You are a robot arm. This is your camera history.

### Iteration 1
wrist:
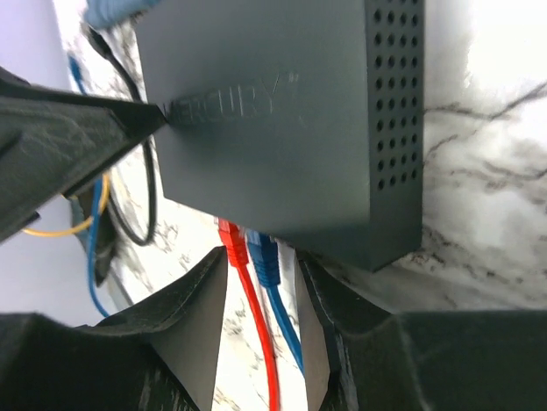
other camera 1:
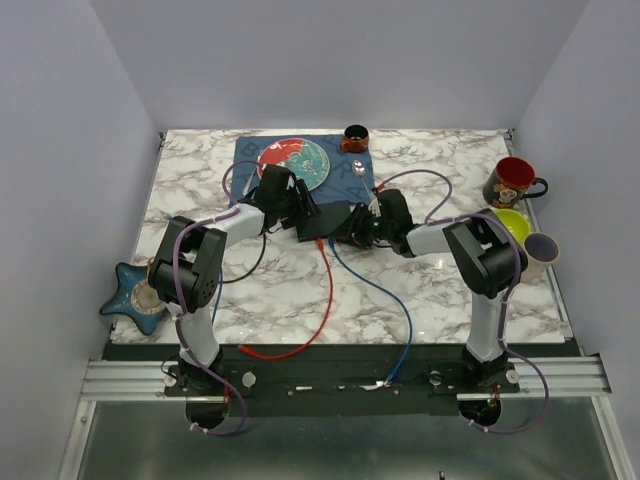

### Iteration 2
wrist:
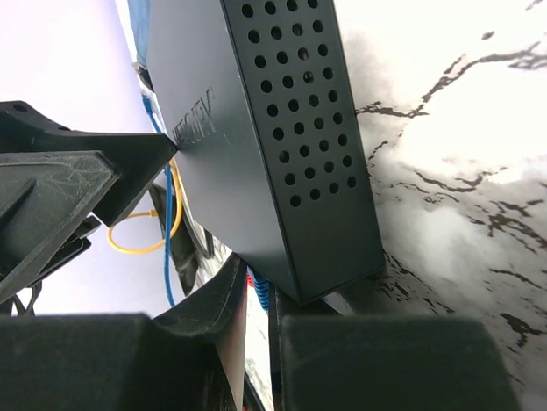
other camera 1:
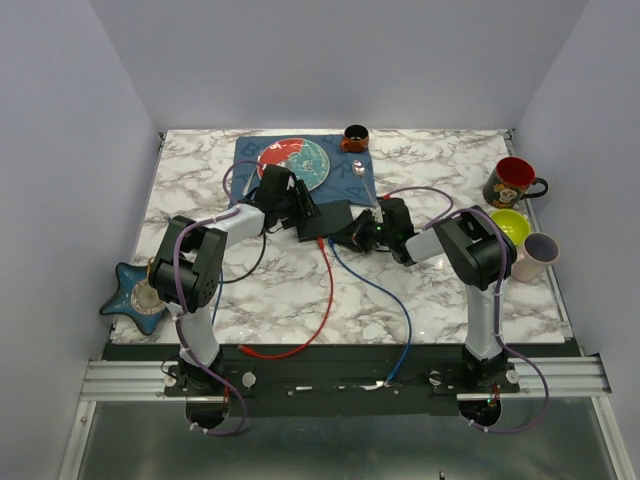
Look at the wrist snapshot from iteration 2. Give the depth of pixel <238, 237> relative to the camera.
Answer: 11.5 centimeters.
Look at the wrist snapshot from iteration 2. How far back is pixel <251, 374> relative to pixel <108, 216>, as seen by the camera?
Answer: 18.4 centimeters.
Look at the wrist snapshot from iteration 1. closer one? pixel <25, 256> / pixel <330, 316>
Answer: Pixel <330, 316>.
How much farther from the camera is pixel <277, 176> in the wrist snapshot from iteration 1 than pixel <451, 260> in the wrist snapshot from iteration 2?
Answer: 4.9 centimeters.
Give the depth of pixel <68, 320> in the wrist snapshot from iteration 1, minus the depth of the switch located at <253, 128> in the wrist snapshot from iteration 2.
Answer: 61.9 centimeters.
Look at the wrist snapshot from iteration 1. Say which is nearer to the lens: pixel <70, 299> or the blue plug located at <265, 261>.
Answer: The blue plug located at <265, 261>.
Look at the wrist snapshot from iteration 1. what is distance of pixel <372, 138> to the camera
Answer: 8.4 centimeters.
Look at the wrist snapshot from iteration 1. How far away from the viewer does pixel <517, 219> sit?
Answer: 8.3 centimeters.
